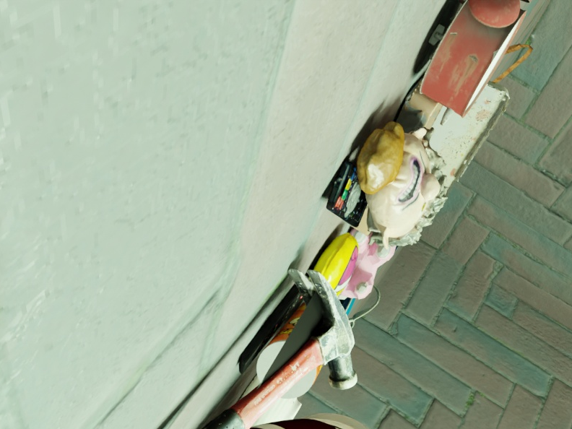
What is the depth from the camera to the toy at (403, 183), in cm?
62.8
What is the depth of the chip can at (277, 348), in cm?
77.7
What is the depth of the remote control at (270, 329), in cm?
70.8
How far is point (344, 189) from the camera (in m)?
0.623
